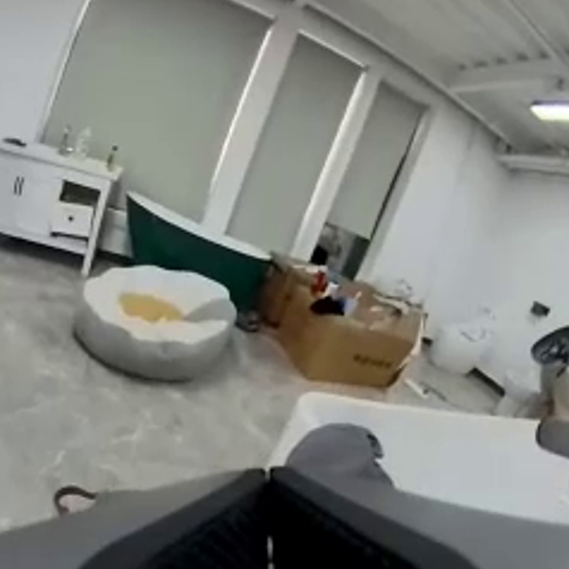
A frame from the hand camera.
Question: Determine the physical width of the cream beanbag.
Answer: The cream beanbag is approximately 0.77 metres in width.

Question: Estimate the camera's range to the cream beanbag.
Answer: The distance between the lens and the cream beanbag is 1.76 metres.

